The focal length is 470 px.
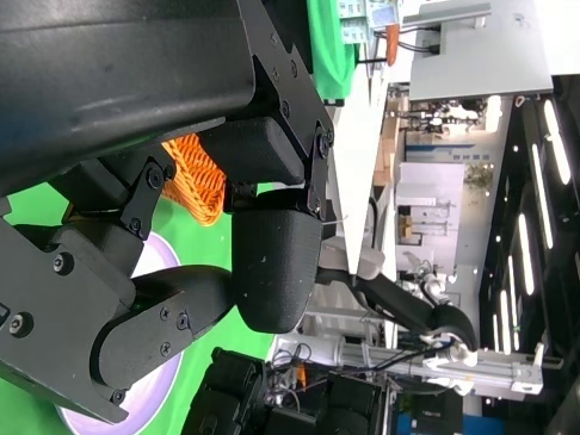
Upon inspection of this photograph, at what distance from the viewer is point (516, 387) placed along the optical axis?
8.247 ft

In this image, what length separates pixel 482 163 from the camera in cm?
607.1

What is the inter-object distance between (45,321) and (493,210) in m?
6.884

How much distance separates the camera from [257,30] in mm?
104

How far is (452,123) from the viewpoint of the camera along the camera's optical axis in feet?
18.724

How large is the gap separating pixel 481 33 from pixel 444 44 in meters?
0.107

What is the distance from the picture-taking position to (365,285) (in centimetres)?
202.6

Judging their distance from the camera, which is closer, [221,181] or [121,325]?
[121,325]

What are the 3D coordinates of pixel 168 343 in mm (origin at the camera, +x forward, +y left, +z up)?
(108, 29, -30)

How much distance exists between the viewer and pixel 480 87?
50.49 inches

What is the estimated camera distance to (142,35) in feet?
0.211

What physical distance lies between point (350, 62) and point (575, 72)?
69.86 inches

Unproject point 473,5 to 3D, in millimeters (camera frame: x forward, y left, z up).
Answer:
(1458, -560, 650)

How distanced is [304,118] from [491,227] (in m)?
6.904

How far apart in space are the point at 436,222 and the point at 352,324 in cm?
331.9

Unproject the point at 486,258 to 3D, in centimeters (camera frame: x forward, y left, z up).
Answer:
(665.8, -275.2, -57.3)

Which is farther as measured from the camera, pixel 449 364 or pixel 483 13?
pixel 449 364

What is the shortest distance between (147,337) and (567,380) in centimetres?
763.5

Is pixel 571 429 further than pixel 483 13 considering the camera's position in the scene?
Yes

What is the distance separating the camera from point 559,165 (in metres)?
6.098

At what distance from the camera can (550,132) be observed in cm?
606.6

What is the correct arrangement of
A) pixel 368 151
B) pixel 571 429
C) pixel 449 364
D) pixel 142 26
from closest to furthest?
pixel 142 26 < pixel 368 151 < pixel 449 364 < pixel 571 429

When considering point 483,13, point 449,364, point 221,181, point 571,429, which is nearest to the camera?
point 221,181
